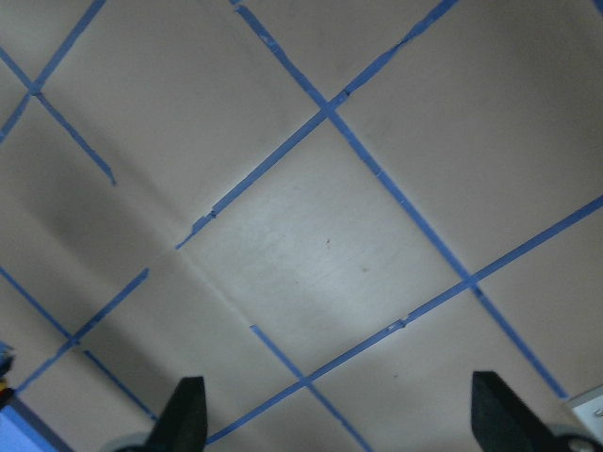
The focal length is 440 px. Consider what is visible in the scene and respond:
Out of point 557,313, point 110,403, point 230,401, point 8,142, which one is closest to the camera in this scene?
point 557,313

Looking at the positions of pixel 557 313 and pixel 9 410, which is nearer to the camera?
pixel 557 313

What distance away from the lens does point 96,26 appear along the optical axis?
0.459m

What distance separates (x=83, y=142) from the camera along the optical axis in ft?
1.668

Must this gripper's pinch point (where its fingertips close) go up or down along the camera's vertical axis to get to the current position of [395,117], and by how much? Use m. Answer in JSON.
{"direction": "up", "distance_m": 0.166}

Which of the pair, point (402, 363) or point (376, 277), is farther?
point (402, 363)

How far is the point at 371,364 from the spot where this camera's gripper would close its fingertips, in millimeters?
402

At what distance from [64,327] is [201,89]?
399 mm

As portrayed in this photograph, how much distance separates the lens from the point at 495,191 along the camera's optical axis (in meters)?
0.440

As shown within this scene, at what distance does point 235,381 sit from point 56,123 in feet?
1.289

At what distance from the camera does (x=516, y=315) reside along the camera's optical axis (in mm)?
481

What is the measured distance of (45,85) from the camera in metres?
0.493

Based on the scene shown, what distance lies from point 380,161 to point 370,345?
0.741ft

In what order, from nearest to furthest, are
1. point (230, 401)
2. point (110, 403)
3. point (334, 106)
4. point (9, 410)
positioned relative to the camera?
point (334, 106) < point (230, 401) < point (110, 403) < point (9, 410)

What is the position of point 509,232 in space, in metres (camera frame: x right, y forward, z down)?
(0.210, 0.451, 0.009)

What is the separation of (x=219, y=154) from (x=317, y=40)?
0.159 metres

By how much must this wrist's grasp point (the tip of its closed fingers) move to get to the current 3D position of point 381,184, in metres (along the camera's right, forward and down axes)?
(0.067, 0.300, -0.101)

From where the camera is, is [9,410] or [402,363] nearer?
[402,363]

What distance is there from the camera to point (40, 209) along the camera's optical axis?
55.2cm

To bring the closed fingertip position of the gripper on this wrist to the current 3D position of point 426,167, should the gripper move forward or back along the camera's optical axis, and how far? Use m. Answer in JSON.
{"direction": "forward", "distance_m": 0.285}

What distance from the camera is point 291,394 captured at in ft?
1.896

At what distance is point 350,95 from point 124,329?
1.408ft

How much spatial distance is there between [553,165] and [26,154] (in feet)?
1.937

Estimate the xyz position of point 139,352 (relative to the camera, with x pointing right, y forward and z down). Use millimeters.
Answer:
(-231, 603, 179)

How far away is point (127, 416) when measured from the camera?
2.140 ft

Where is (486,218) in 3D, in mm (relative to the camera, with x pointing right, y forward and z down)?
(186, 451, -4)

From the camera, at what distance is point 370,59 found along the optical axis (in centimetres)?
42.0
